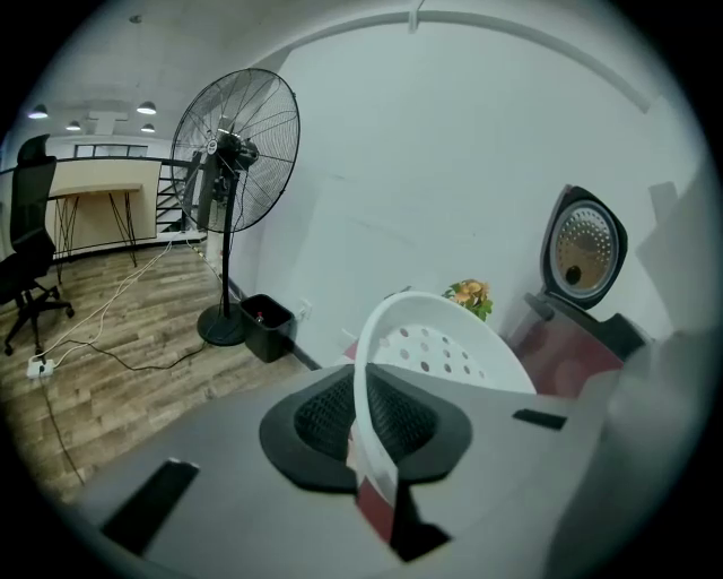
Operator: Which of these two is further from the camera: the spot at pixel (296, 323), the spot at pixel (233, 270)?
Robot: The spot at pixel (233, 270).
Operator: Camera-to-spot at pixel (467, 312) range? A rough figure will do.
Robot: 18 cm.
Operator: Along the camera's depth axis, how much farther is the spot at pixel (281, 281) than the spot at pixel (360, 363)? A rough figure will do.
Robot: 83 cm.
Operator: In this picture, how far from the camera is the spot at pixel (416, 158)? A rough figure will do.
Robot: 52 cm.
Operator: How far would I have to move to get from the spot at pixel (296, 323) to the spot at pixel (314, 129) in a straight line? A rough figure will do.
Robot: 107 cm.
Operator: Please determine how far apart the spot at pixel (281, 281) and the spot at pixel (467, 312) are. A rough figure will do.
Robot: 96 cm.
